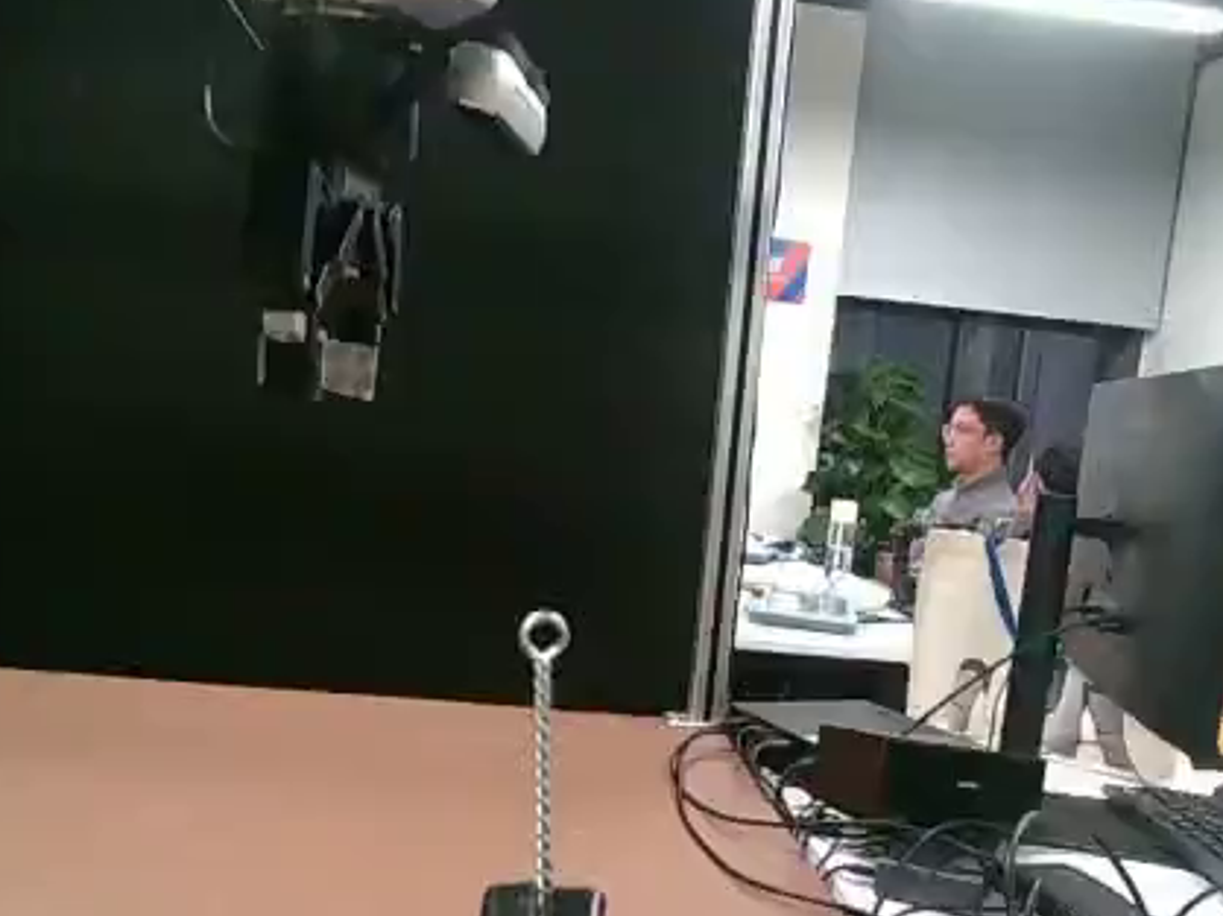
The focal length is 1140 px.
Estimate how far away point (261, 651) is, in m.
1.34
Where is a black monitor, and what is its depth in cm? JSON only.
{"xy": [1171, 440], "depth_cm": 102.9}
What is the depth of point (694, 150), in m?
1.28
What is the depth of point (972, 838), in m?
0.99
